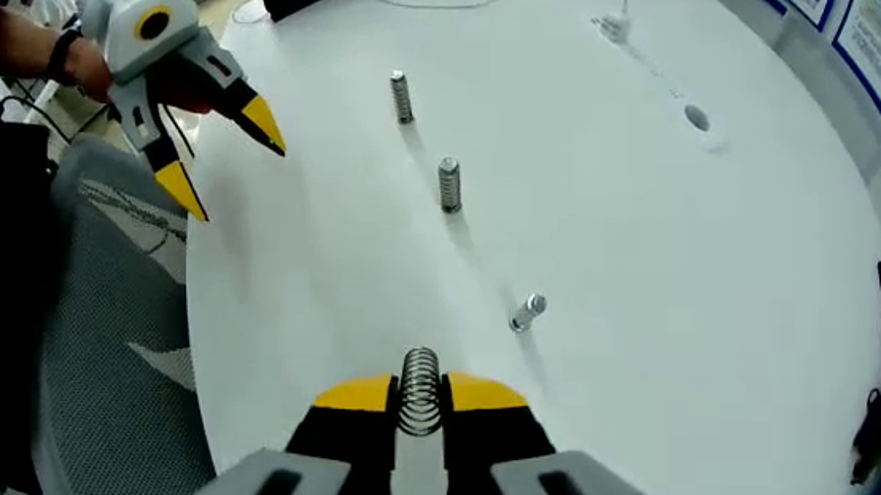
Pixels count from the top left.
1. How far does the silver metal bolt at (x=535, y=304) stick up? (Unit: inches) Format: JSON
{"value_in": 2.3}
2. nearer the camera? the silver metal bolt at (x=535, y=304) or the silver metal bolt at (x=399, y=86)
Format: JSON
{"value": "silver metal bolt at (x=535, y=304)"}
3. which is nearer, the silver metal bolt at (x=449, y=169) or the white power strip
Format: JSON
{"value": "silver metal bolt"}
